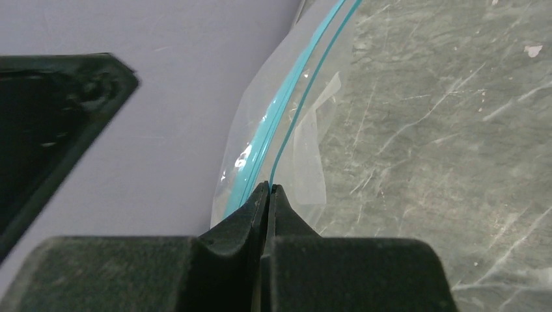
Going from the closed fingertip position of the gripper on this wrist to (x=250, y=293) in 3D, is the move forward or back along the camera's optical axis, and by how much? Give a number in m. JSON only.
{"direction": "back", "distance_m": 0.086}

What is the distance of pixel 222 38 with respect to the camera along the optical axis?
18.36 inches

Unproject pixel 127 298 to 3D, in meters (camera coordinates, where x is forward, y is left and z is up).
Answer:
(0.029, 0.016, -0.015)

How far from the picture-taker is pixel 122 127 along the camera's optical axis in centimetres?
41.2

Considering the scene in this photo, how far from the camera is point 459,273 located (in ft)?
0.778

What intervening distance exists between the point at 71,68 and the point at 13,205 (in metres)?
0.039

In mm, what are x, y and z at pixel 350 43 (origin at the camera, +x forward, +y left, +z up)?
(388, -96, 154)

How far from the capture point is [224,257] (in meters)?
0.041

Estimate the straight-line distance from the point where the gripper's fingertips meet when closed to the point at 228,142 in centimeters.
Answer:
39.1

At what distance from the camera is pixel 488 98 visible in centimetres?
25.6

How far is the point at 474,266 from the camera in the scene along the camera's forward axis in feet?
0.760

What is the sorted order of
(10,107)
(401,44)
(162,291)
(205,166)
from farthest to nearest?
(205,166)
(401,44)
(10,107)
(162,291)

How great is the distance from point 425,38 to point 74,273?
0.367 m

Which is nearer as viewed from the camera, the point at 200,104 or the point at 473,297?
the point at 473,297

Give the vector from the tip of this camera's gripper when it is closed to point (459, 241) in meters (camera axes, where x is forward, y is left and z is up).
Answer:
(0.094, -0.161, -0.057)

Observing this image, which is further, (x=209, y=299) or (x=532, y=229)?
(x=532, y=229)

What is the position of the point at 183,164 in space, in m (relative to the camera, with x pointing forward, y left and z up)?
(0.487, 0.168, -0.017)

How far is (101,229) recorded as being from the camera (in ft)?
1.422

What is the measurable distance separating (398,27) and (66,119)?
36.2cm

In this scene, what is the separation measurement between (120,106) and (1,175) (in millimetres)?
33

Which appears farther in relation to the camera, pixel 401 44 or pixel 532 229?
pixel 401 44

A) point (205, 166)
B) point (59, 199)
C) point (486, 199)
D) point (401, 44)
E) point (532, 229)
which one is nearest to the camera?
point (532, 229)

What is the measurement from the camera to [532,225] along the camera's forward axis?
8.43 inches

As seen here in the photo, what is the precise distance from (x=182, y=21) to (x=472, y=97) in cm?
39.3

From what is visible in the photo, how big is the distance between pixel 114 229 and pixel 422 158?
453 millimetres

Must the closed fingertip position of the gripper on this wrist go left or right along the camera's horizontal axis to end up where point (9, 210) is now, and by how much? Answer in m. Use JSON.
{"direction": "left", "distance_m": 0.063}

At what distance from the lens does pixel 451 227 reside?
0.821 feet
